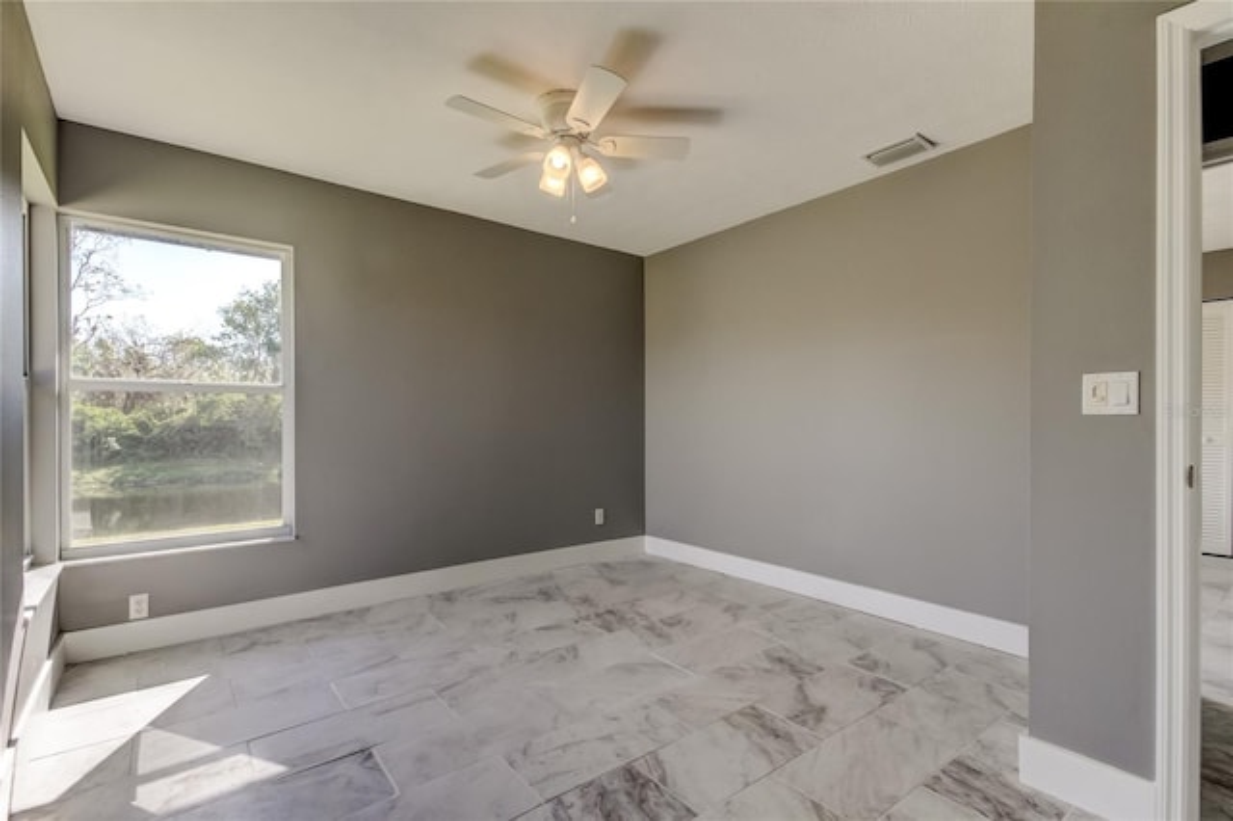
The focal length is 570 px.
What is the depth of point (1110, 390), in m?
1.694
